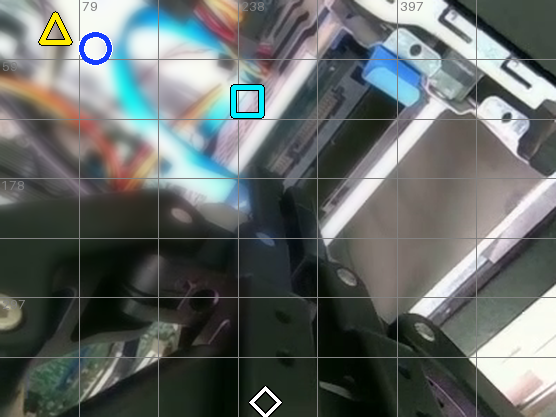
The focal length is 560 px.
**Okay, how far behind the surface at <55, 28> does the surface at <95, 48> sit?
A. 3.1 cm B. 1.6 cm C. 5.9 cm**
C. 5.9 cm

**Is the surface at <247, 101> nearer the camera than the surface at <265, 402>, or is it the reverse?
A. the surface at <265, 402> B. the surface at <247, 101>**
A. the surface at <265, 402>

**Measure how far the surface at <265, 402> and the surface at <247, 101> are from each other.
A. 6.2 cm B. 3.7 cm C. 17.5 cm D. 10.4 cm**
C. 17.5 cm

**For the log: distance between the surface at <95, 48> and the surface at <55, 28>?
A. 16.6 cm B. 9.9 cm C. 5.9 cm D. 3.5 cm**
C. 5.9 cm

